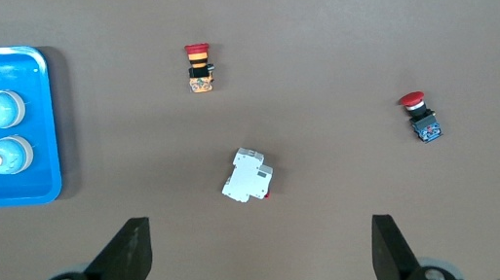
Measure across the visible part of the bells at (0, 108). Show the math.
Actual size ≈ 6.2 cm
Opposite edges: (0, 90), (0, 128)
Size in the image = 128 - 90 = 38 px
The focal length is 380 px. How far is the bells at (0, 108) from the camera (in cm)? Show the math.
Depth = focal length * actual size / size in the image = 380 * 6.2 / 38 = 62.0 cm
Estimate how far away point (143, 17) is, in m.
0.618
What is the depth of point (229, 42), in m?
0.619
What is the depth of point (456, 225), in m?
0.642
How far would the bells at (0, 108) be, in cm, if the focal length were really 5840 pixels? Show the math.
Depth = focal length * actual size / size in the image = 5840 * 6.2 / 38 = 952.8 cm
